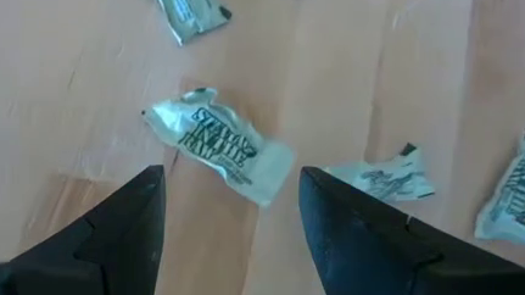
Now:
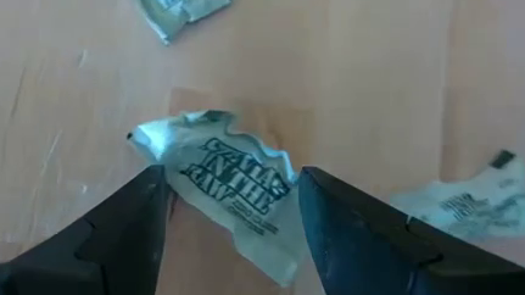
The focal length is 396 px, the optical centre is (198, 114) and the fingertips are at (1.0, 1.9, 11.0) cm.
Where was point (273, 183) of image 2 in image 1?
[244, 144]
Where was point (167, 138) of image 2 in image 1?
[170, 112]
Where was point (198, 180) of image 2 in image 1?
[192, 147]
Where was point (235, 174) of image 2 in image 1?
[217, 140]
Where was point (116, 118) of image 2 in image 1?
[140, 95]
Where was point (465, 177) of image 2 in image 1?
[381, 160]
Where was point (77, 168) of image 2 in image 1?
[110, 127]
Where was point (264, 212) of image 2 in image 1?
[240, 166]
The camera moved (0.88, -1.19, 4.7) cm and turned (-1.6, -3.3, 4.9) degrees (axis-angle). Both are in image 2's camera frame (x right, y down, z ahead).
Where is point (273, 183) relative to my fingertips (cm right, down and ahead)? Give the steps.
Same point in image 1: (244, 144)
Lens distortion: small
With the camera's turn undone = (244, 144) rotated by (1.6, 3.3, -4.9) degrees = (269, 128)
Parallax in y = 128 - 183 = -55 px
Pixels from centre = 128 - 114 = 14 px
Depth = (focal length * move down - pixels from centre * move ahead) / parallax = (396 * (-1.19) - 14 * 4.7) / (-55) = (-471.24 - 65.8) / (-55) = -537.04 / (-55) = 9.8 cm
Right of the camera = (x - centre x) * depth / focal length = (273 - 198) * 9.8 / 396 = 1.9 cm
Down from the camera = (y - centre y) * depth / focal length = (183 - 114) * 9.8 / 396 = 1.7 cm
From the fingertips = (right, down, depth) - fingertips = (1.9, 1.7, 9.8) - (1.0, 1.9, 11.0) = (0.9, -0.2, -1.2) cm
Between the fingers? yes
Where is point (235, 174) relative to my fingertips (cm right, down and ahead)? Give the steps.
Same point in image 1: (217, 140)
Lens distortion: small
With the camera's turn undone = (217, 140) rotated by (1.6, 3.3, -4.9) degrees = (242, 126)
Parallax in y = 126 - 174 = -48 px
Pixels from centre = 126 - 114 = 12 px
Depth = (focal length * move down - pixels from centre * move ahead) / parallax = (396 * (-1.19) - 12 * 4.7) / (-48) = (-471.24 - 56.4) / (-48) = -527.64 / (-48) = 11.0 cm
Right of the camera = (x - centre x) * depth / focal length = (235 - 198) * 11.0 / 396 = 1.0 cm
Down from the camera = (y - centre y) * depth / focal length = (174 - 114) * 11.0 / 396 = 1.7 cm
From the fingertips = (right, down, depth) - fingertips = (1.0, 1.7, 11.0) - (1.0, 1.9, 11.0) = (0.0, -0.2, 0.0) cm
Between the fingers? yes
